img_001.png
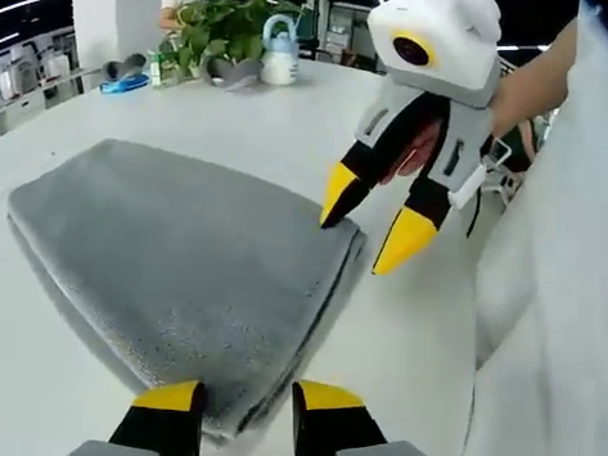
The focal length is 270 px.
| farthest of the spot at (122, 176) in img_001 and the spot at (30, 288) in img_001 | spot at (122, 176) in img_001 |
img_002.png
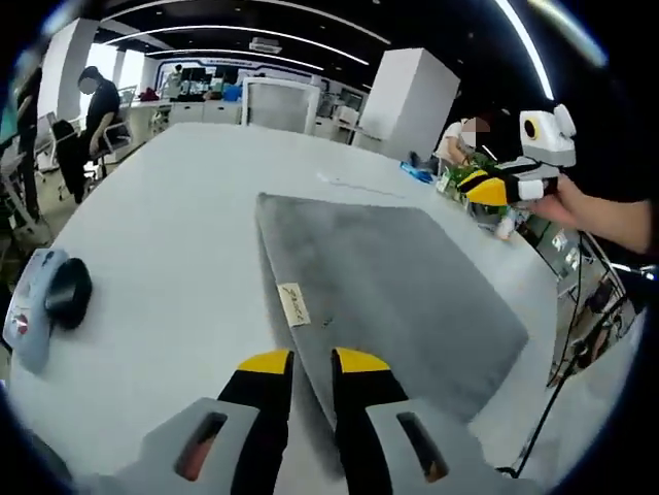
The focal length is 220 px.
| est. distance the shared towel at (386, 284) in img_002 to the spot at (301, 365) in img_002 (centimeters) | 13.6 |
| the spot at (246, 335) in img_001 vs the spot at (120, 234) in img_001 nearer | spot at (246, 335) in img_001 |
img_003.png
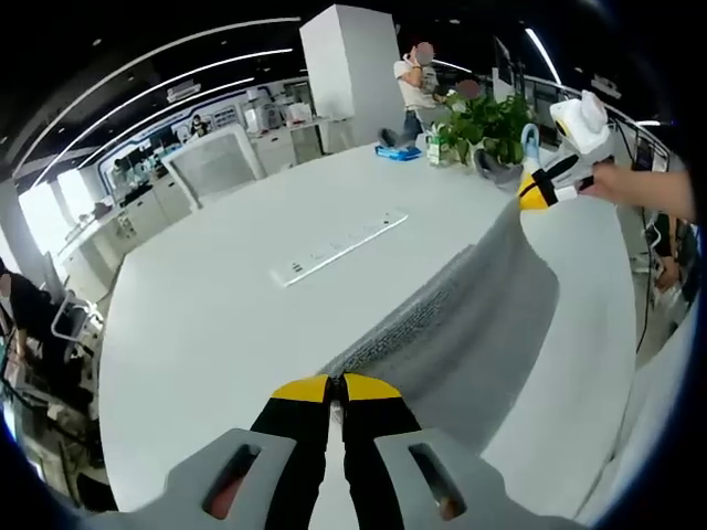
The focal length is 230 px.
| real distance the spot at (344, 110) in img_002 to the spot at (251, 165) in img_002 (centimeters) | 348.6 |
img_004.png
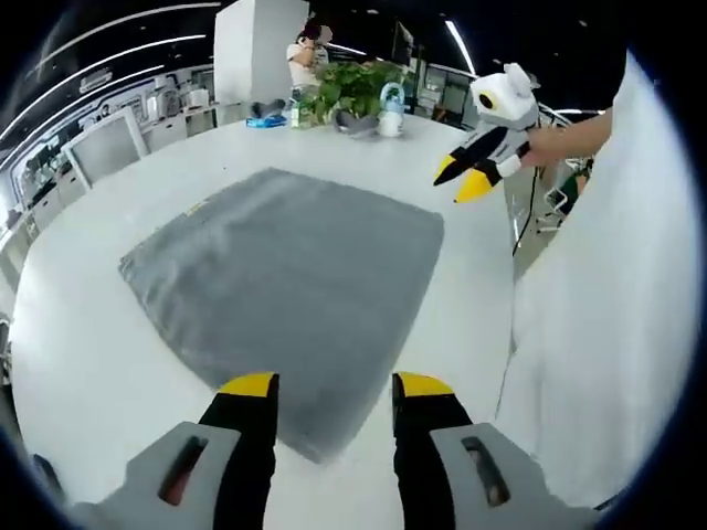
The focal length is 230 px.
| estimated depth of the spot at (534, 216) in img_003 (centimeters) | 42.2 |
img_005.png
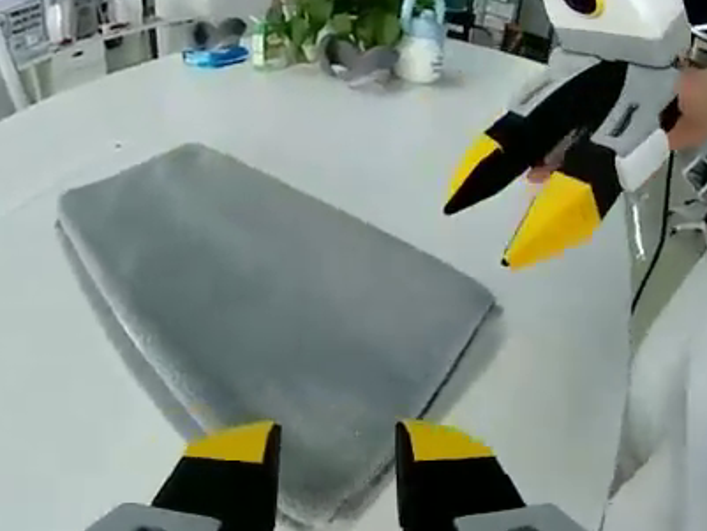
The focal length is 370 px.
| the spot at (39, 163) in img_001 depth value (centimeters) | 27.1 |
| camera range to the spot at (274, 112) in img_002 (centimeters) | 101.5 |
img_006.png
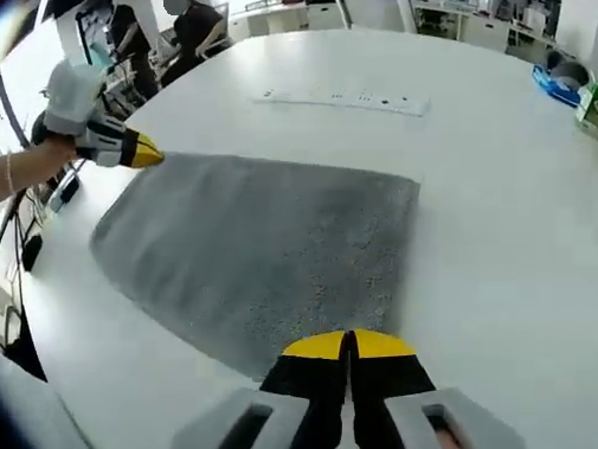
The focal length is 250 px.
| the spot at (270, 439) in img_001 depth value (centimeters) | 9.9 |
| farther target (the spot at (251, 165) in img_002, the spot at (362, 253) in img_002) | spot at (251, 165) in img_002 |
